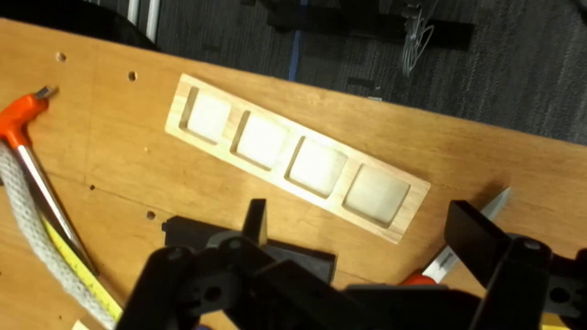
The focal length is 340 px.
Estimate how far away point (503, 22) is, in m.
1.052
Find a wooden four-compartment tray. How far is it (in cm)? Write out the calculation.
Location: (337, 201)
Endpoints: (172, 101), (414, 214)
Span in pixels = sqrt((414 - 172)^2 + (214 - 101)^2) = 267 px
Actual span ≈ 22.2 cm
Depth = focal length * actual span / span in pixels = 340 * 22.2 / 267 = 28.3 cm
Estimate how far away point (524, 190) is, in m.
0.242
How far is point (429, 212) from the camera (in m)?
0.261
